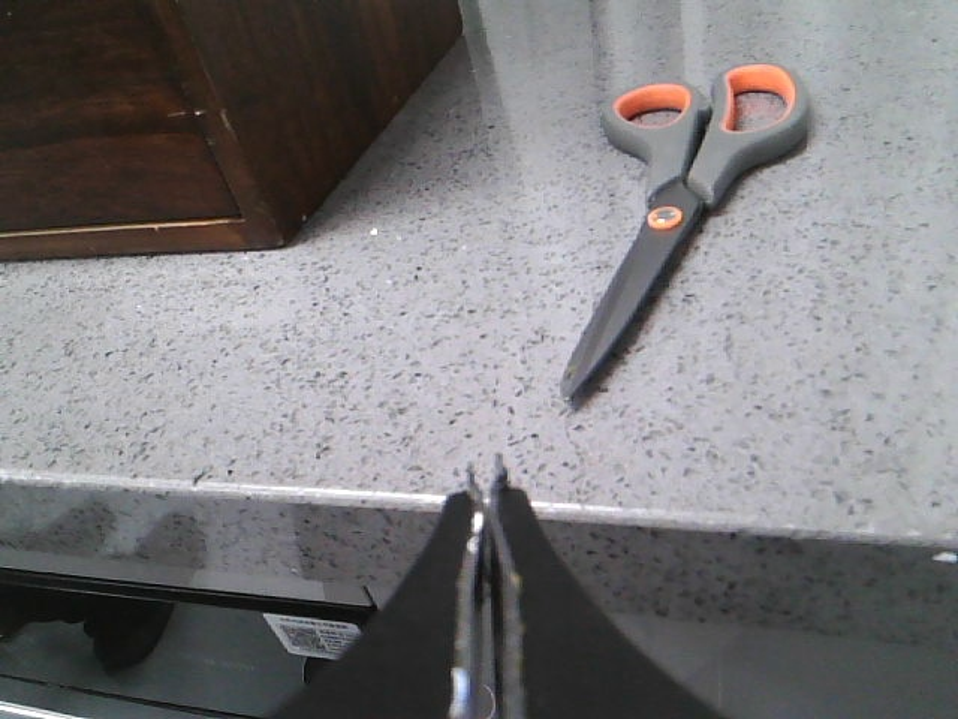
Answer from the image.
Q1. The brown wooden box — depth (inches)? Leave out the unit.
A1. 10.6

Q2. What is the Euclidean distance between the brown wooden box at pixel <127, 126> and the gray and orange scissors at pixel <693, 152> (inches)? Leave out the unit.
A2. 8.1

